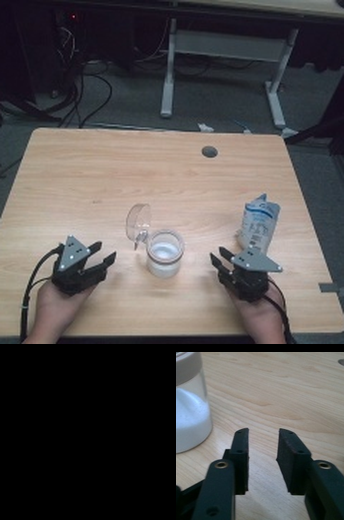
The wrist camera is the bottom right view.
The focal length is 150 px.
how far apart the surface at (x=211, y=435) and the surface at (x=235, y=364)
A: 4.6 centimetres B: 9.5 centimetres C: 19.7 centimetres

C

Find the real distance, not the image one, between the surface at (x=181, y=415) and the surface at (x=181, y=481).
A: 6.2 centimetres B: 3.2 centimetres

A

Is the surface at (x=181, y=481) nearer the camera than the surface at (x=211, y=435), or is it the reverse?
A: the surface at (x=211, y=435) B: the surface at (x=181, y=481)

B

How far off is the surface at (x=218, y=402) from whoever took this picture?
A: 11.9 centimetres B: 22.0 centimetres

B

